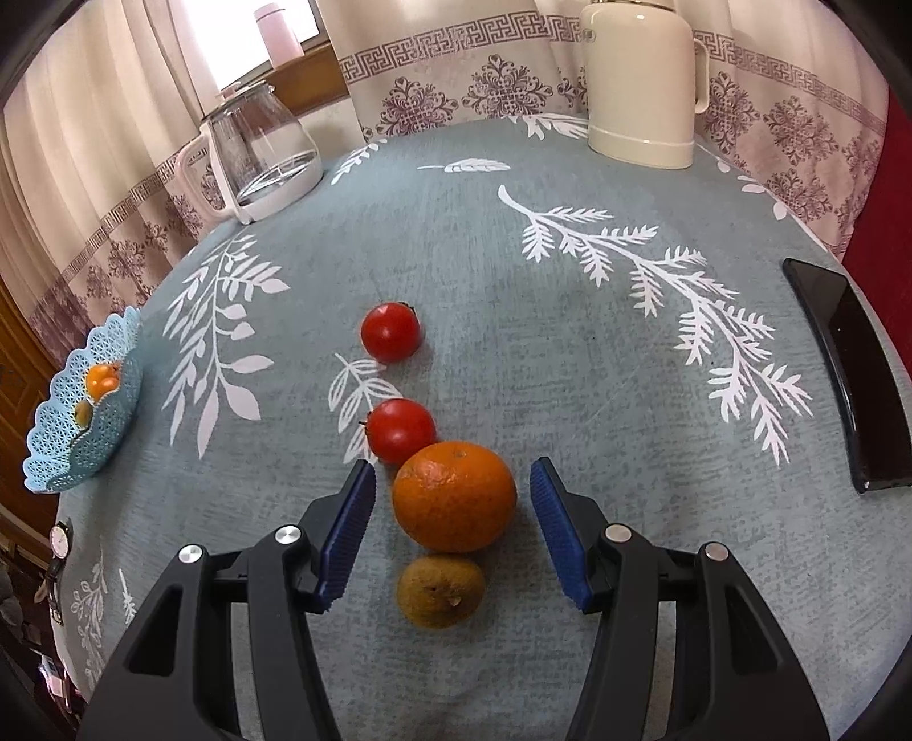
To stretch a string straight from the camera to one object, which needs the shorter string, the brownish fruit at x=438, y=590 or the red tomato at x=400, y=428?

the brownish fruit

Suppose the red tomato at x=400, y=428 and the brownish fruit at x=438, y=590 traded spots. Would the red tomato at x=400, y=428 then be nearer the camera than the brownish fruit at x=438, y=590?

yes

